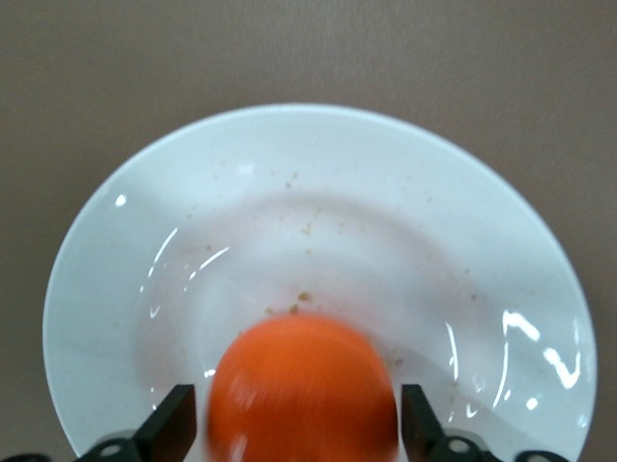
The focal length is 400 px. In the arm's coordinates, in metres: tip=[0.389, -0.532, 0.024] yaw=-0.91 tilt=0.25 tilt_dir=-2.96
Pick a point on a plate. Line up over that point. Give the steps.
Plate: at (348, 213)
Where the gripper would land: (309, 355)
Gap right in the image ≈ 0.019 m
Gap up in the image ≈ 0.071 m
Image right, in the arm's axes = (cos(yaw), sin(yaw)) = (cos(-0.91), sin(-0.91)) = (0.614, -0.790)
Image up, in the arm's axes = (-sin(yaw), cos(yaw)) = (0.790, 0.614)
Move = gap right · image right + gap up · image up = 0.019 · (0.614, -0.790) + 0.071 · (0.790, 0.614) = (0.068, 0.029) m
Goal = tip + move = (0.389, -0.532) + (0.068, 0.029) = (0.457, -0.503) m
Distance to move = √(0.068² + 0.029²) = 0.074 m
Already lined up (within 0.02 m)? 0.074 ≥ 0.02, so no
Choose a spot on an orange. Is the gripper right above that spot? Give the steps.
Orange: at (303, 410)
Where the gripper would land: (309, 355)
Gap right in the image ≈ 0.009 m
Gap up in the image ≈ 0.022 m, after correcting for the viewing angle (in raw pixels, the point is below the landing spot)
Image right, in the arm's axes = (cos(yaw), sin(yaw)) = (cos(-0.91), sin(-0.91)) = (0.614, -0.790)
Image up, in the arm's axes = (-sin(yaw), cos(yaw)) = (0.790, 0.614)
Move = gap right · image right + gap up · image up = 0.009 · (0.614, -0.790) + 0.022 · (0.790, 0.614) = (0.023, 0.006) m
Goal = tip + move = (0.389, -0.532) + (0.023, 0.006) = (0.412, -0.526) m
Distance to move = √(0.023² + 0.006²) = 0.024 m
Lined up (within 0.02 m)? 0.024 ≥ 0.02, so no
